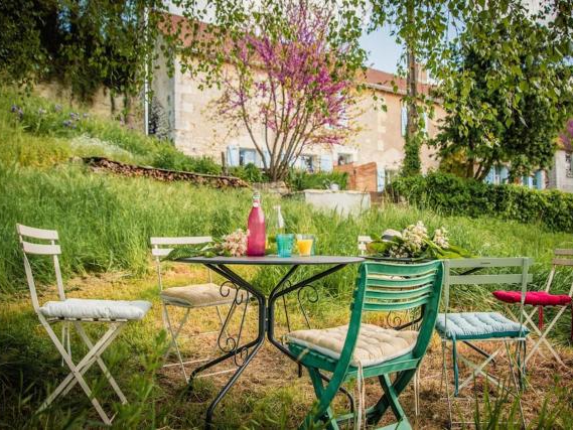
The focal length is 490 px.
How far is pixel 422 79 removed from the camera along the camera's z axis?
85.3ft

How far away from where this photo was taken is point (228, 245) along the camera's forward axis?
9.68 feet

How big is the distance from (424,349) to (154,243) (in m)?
2.12

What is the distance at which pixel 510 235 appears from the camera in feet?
30.9

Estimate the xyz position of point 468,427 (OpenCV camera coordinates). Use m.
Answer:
(1.00, 1.16, 2.67)

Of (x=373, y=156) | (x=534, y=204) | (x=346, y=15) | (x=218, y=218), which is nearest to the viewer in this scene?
(x=346, y=15)

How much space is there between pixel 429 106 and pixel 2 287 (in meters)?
4.52

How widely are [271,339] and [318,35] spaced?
34.0 ft

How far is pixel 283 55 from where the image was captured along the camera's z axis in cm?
1162

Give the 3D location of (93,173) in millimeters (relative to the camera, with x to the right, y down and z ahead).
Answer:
(-3333, -712, 8353)

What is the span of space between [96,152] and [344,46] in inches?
271

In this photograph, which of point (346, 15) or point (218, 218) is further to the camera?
point (218, 218)

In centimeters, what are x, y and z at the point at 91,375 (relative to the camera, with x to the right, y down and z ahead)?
(-128, 105, 317)

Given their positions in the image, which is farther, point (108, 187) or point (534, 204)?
point (534, 204)

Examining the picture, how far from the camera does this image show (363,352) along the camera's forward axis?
2.07 meters

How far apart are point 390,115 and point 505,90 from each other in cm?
1779

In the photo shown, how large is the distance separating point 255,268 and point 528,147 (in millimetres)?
10801

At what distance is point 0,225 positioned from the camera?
5390 millimetres

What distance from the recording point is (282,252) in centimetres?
292

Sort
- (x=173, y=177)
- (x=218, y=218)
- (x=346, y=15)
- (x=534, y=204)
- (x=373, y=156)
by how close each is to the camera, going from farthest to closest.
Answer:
(x=373, y=156), (x=534, y=204), (x=173, y=177), (x=218, y=218), (x=346, y=15)

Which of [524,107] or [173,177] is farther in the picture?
[524,107]

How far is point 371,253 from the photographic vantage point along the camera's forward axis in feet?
14.7

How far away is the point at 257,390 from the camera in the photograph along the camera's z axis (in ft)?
10.4
